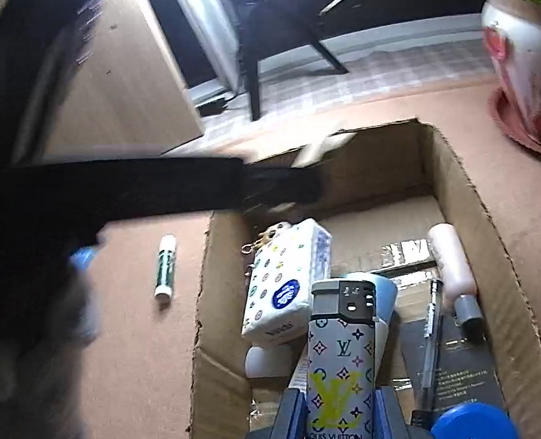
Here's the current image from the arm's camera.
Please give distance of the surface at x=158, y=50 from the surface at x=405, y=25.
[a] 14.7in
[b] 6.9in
a
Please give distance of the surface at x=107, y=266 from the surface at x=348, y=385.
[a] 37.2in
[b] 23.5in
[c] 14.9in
c
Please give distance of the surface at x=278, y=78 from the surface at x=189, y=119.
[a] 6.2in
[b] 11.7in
a
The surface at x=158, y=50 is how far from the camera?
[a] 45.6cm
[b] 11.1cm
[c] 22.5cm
a
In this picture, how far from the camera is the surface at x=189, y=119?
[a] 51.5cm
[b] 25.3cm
a
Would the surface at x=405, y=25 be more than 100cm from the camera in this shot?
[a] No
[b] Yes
a
